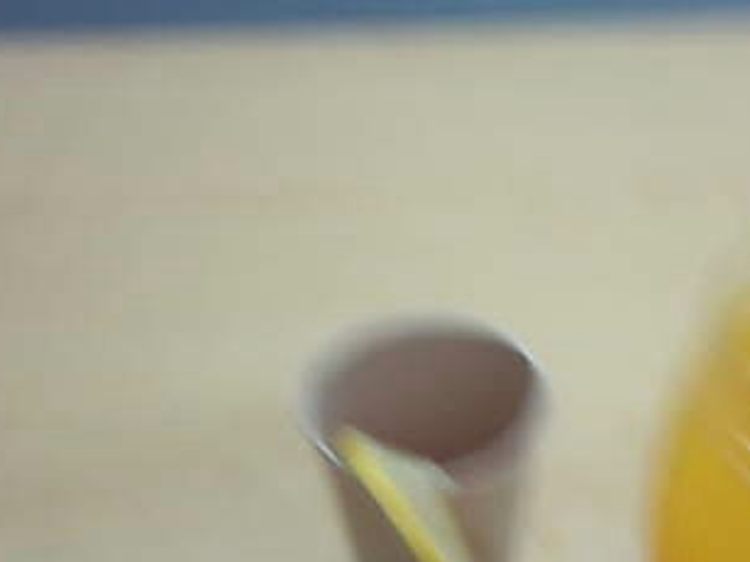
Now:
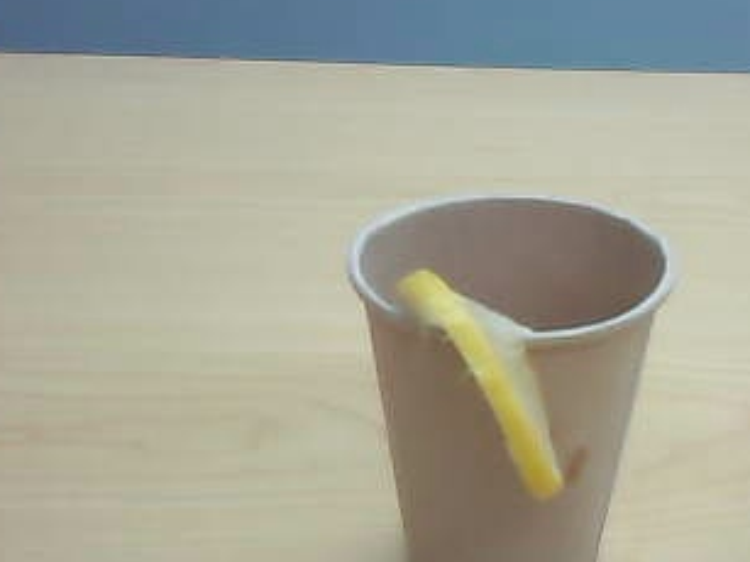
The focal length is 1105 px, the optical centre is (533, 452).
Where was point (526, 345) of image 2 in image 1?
[440, 493]
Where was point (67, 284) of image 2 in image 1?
[40, 334]
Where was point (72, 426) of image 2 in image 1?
[71, 486]
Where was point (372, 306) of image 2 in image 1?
[321, 456]
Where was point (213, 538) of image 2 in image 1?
out of view
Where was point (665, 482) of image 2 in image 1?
[563, 508]
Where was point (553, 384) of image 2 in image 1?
[462, 510]
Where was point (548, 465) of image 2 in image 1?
out of view
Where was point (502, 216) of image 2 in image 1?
[416, 340]
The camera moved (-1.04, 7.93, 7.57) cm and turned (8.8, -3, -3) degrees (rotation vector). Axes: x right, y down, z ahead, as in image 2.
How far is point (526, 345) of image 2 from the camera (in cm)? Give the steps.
In image 1: (440, 493)
Lens distortion: small
Without the rotation = (440, 493) rotated by (-8.8, 3, 3) degrees = (491, 661)
Shift in y = 661 - 345 = 316 px
Pixels from centre = 661 - 452 = 209 px
Depth = (focal length * move down - pixels from centre * move ahead) / shift = (1105 * 7.93 - 209 * 7.57) / 316 = (8762.65 - 1582.13) / 316 = 7180.52 / 316 = 22.7 cm
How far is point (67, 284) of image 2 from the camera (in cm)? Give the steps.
In image 1: (40, 334)
Lens distortion: small
Without the rotation = (40, 334) rotated by (-8.8, 3, 3) degrees = (113, 481)
Shift in y = 481 - 284 = 197 px
Pixels from centre = 481 - 452 = 29 px
Depth = (focal length * move down - pixels from centre * move ahead) / shift = (1105 * 7.93 - 29 * 7.57) / 197 = (8762.65 - 219.53) / 197 = 8543.12 / 197 = 43.4 cm
